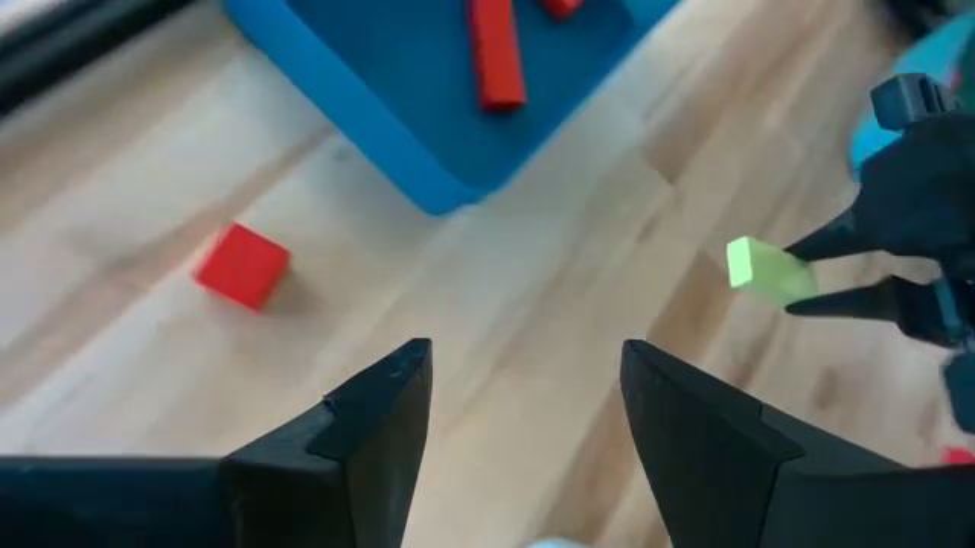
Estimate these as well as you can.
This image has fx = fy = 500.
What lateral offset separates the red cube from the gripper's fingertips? 12.0 cm left
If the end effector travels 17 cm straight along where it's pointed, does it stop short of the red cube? no
